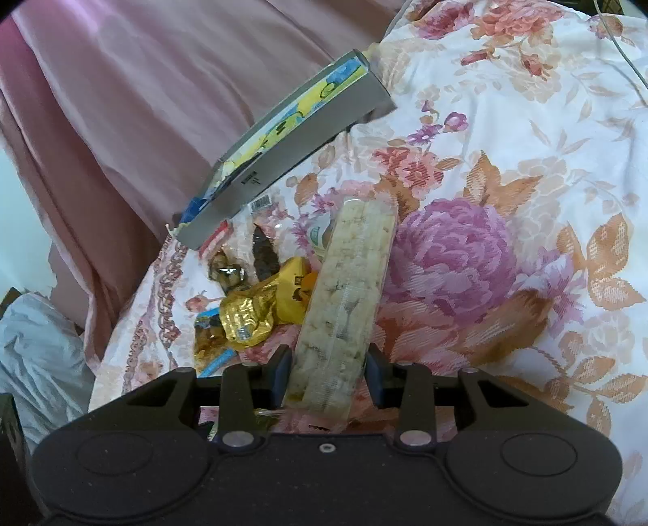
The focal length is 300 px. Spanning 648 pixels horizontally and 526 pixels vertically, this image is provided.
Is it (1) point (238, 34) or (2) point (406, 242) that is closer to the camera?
(2) point (406, 242)

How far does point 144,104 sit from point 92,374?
67.0 centimetres

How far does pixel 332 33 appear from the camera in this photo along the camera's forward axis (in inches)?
18.73

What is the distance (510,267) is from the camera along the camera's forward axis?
0.165 m

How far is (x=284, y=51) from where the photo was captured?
19.25 inches

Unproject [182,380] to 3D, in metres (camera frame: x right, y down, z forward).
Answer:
(-0.043, 0.031, 0.080)

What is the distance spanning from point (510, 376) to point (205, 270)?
349mm

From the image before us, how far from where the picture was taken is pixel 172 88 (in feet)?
1.735

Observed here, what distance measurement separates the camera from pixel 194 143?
24.90 inches

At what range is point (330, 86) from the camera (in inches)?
16.95

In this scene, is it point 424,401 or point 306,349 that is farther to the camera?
point 306,349

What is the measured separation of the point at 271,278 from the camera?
0.296 metres

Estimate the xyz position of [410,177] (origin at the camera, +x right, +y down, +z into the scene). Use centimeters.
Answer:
(7.3, -8.8, 24.8)

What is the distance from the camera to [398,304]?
0.217 m

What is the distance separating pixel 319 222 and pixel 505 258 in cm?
17.5

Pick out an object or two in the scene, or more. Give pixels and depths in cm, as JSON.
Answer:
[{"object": "pink curtain", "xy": [142, 101], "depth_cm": 52.4}]

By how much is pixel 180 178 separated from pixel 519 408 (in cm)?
75.6
